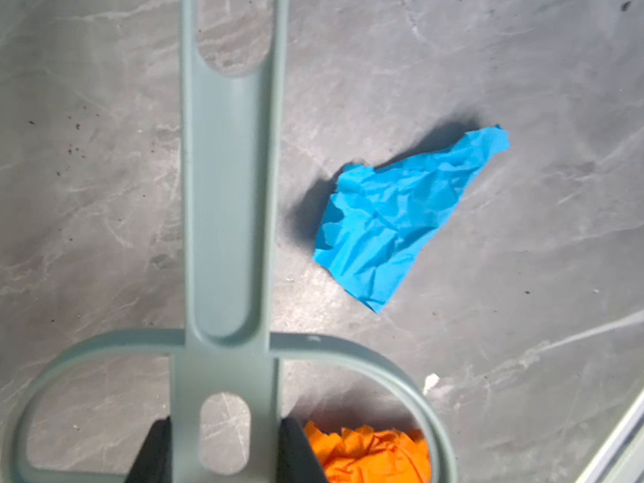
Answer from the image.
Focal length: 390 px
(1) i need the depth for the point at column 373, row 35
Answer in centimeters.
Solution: Roughly 17.7 cm
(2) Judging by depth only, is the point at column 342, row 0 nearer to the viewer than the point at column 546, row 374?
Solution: Yes
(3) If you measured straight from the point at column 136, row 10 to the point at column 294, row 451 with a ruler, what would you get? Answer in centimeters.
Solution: Roughly 15.1 cm
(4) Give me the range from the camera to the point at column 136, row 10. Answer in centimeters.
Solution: Roughly 13.6 cm
